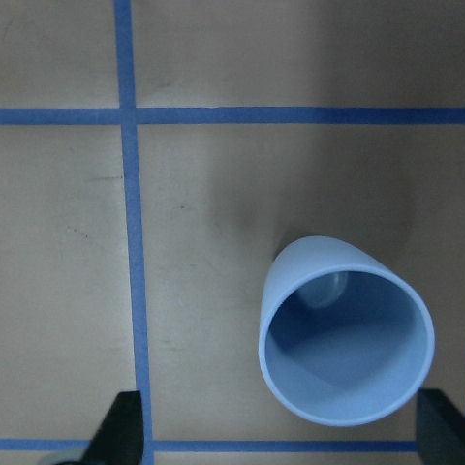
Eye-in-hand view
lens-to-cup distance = 277 mm
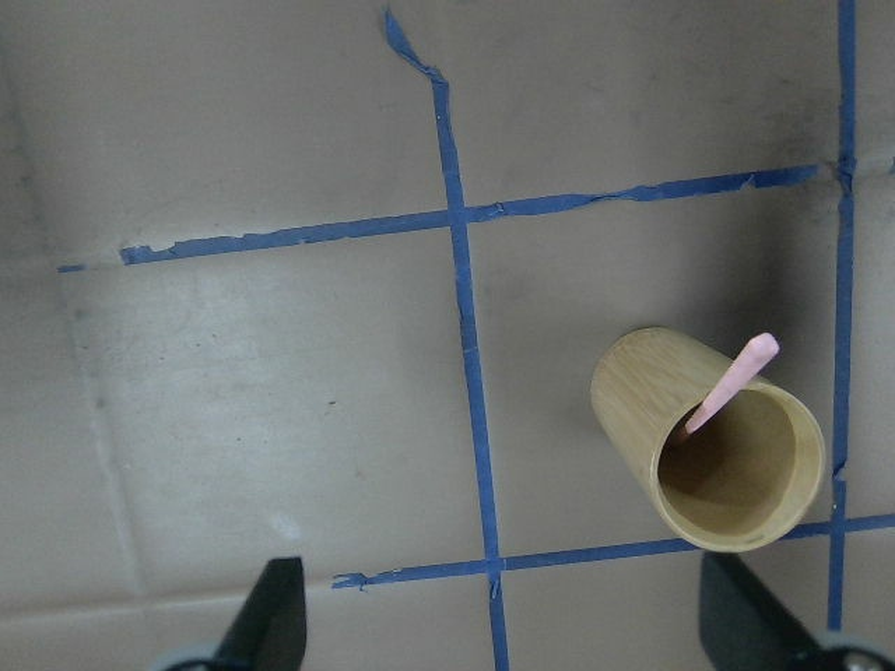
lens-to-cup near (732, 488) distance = 343 mm
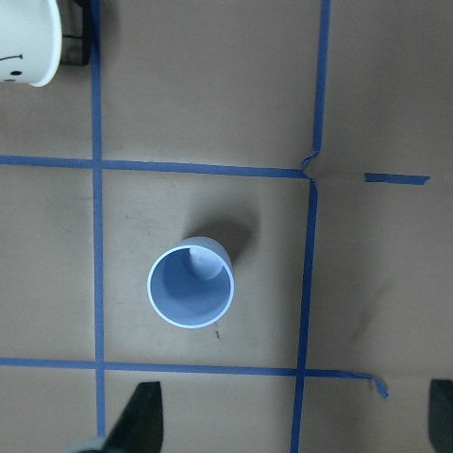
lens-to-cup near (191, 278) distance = 501 mm
